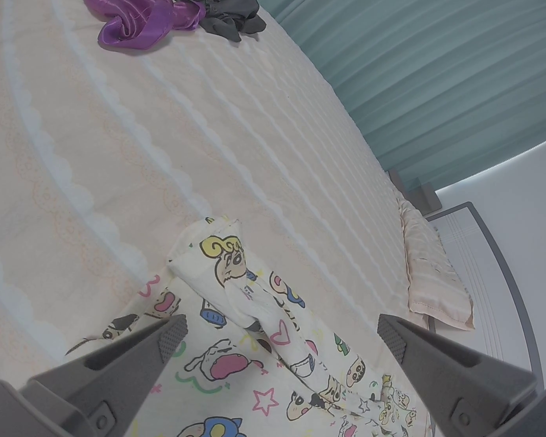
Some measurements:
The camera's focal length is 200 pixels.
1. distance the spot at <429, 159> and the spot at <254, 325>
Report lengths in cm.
~175 cm
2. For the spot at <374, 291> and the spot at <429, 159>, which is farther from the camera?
the spot at <429, 159>
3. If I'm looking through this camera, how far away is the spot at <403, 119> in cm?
~118 cm
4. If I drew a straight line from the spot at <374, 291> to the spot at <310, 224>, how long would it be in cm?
~23 cm
